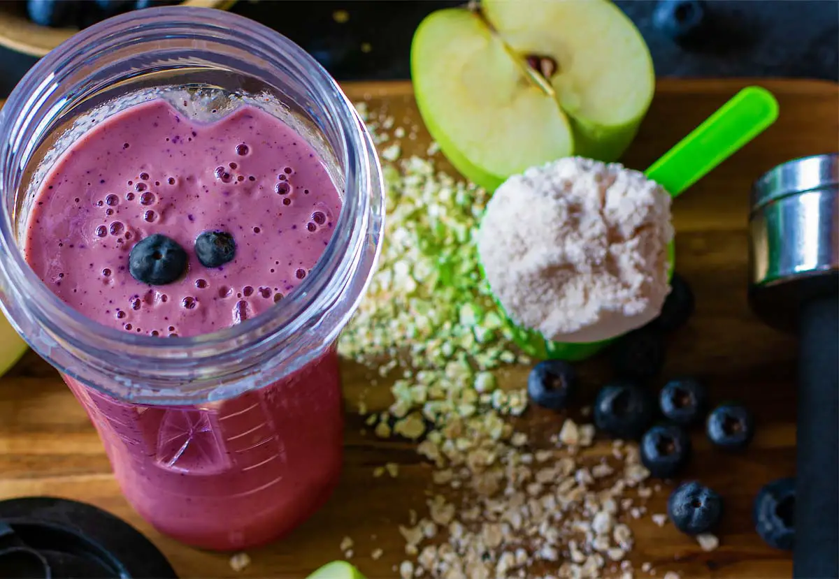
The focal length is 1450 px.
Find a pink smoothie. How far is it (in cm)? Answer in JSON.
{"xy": [276, 251], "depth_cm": 33.6}
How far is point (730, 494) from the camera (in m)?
0.420
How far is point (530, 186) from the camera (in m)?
0.400
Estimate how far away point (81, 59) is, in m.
0.336
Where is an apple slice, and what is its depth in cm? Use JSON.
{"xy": [482, 100], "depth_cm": 42.6}
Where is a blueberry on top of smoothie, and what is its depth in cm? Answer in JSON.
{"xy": [156, 260], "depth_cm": 32.7}
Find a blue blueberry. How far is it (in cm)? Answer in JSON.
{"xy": [776, 514], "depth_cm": 41.1}
